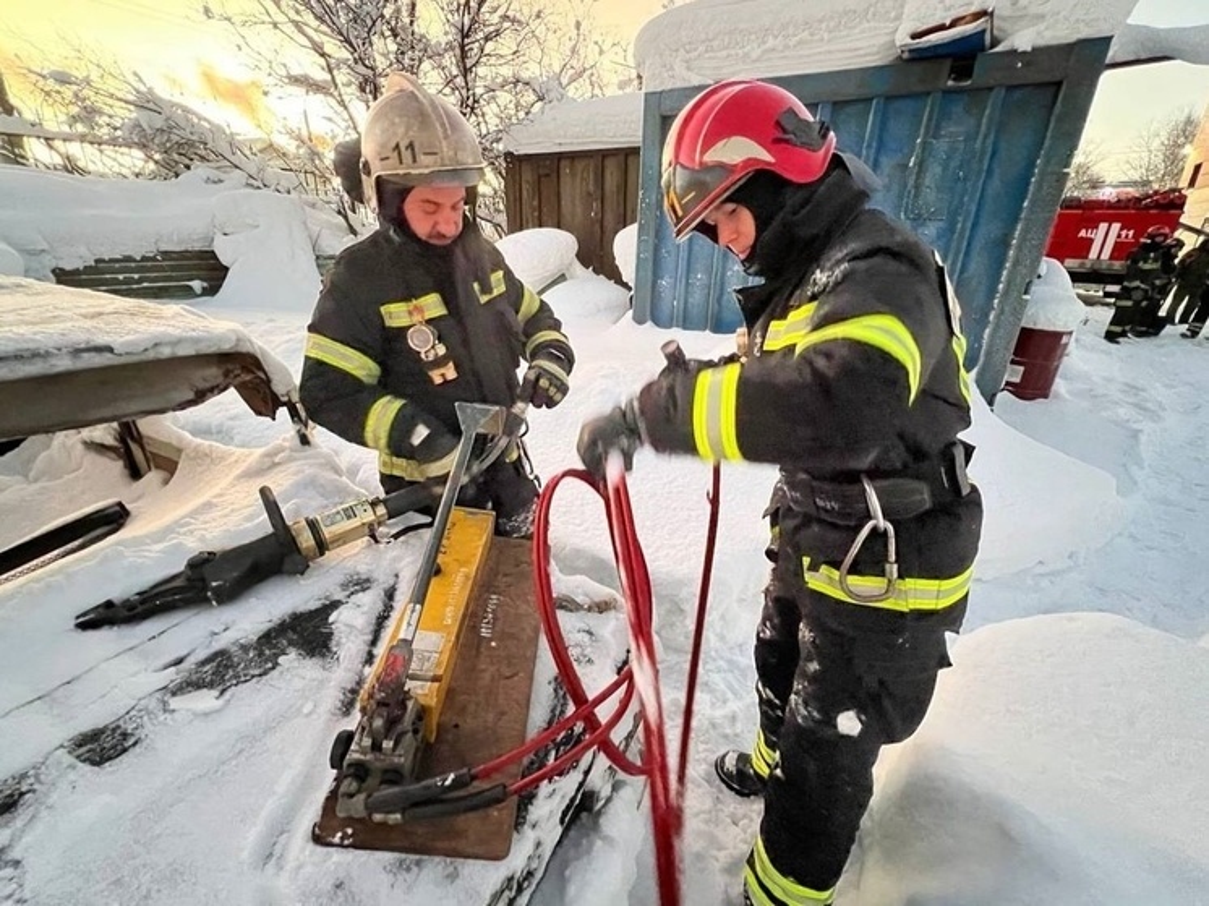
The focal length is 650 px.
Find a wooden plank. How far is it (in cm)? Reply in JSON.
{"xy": [470, 720], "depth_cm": 116.4}
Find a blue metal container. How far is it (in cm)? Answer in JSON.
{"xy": [926, 172], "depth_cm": 328.7}
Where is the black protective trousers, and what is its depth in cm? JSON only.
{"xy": [846, 679], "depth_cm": 118.2}
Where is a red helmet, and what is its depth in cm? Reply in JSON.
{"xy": [738, 146], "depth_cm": 109.4}
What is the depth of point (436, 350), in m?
1.695
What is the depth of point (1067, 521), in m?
2.729
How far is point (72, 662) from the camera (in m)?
1.262
